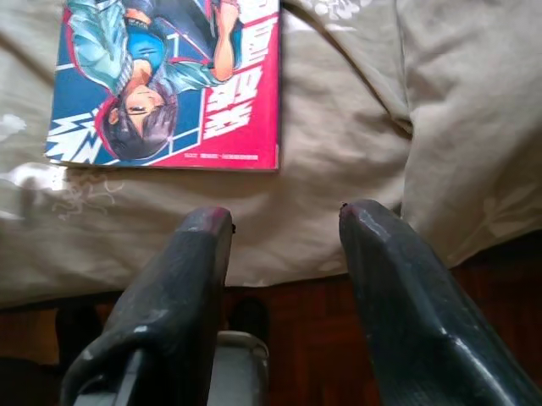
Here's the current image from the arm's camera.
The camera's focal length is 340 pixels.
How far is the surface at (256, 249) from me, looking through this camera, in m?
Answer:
approx. 0.262 metres
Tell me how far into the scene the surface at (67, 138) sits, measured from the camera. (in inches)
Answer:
approx. 8.8 inches
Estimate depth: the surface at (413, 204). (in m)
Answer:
approx. 0.207 metres
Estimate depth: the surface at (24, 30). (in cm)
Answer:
approx. 24.1 centimetres
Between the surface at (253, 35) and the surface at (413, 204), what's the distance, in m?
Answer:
approx. 0.157 metres
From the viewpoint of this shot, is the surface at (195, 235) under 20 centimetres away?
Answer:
yep
